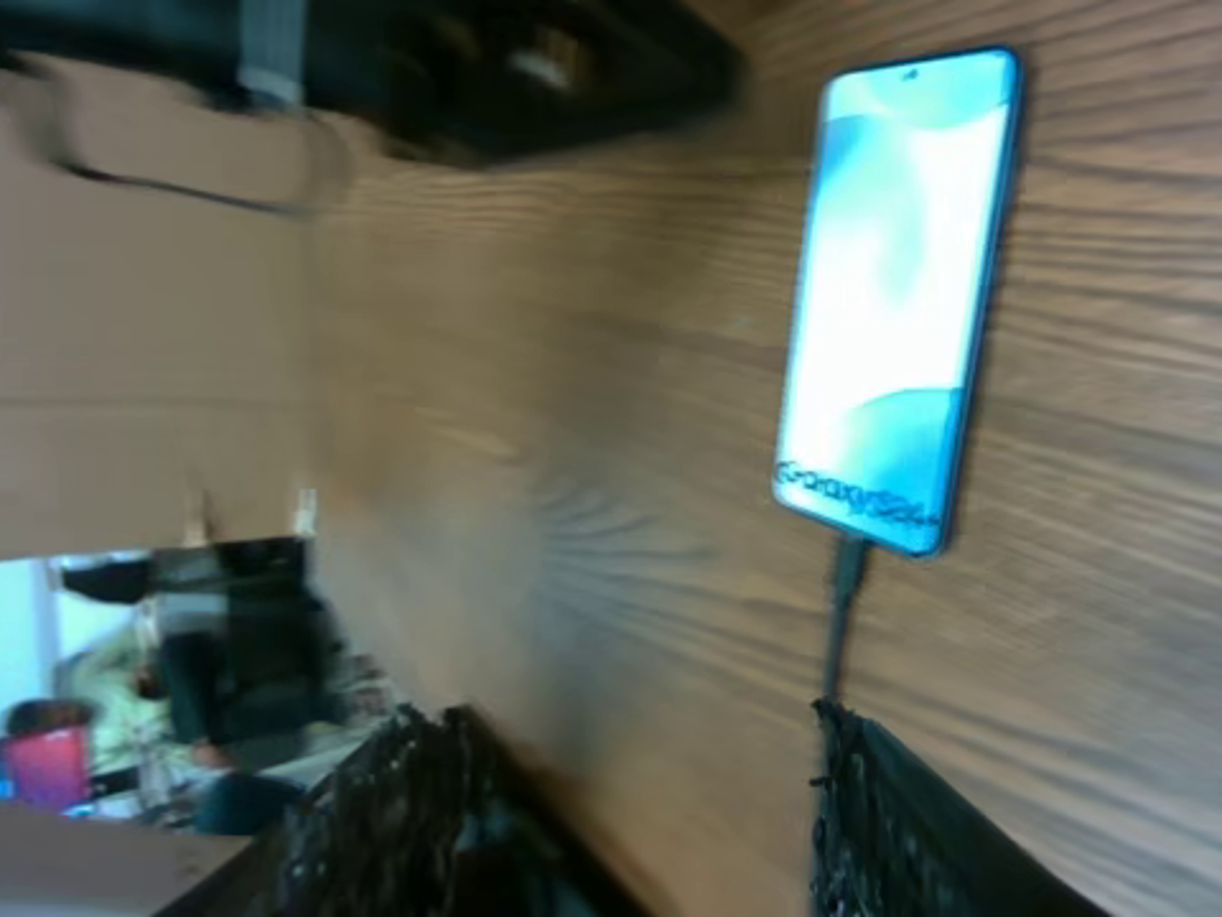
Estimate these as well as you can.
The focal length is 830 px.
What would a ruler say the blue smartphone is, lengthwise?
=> 15.5 cm
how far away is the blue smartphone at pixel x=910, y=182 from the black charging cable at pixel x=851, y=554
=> 12.9 cm
